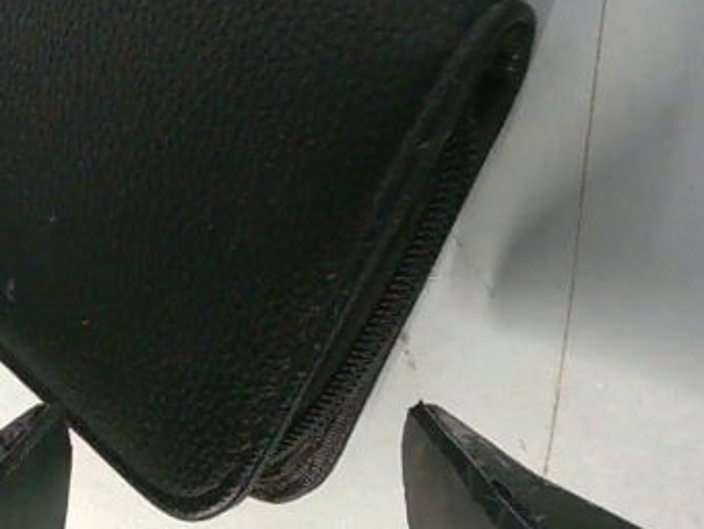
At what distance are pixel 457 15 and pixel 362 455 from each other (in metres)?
0.093

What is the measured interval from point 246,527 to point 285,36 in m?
0.120

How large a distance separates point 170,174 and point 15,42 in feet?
0.155

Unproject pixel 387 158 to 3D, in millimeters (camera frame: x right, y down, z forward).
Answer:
(5, -16, 138)

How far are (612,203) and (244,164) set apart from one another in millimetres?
59

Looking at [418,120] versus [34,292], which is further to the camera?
[34,292]

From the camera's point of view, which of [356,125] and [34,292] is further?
[34,292]

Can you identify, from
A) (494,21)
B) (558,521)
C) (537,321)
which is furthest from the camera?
(537,321)

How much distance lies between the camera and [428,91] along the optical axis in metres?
0.134

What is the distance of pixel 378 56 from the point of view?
0.137 metres

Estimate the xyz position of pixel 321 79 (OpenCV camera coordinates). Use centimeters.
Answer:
(-0.5, -2.9, 14.3)

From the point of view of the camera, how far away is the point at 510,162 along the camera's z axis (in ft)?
0.504

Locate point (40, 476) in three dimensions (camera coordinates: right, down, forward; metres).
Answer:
(-0.043, 0.029, 0.118)

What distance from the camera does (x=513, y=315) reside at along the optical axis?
15.9 centimetres

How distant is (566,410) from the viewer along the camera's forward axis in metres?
0.157

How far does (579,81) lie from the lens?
0.144 metres

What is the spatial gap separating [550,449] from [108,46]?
108 millimetres

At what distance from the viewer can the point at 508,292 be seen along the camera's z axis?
158 millimetres

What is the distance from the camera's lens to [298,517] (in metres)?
0.200

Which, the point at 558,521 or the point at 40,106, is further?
the point at 40,106

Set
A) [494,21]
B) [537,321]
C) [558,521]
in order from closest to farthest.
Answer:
[558,521] < [494,21] < [537,321]

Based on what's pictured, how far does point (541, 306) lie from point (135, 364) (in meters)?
0.074

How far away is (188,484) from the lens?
16.0 cm
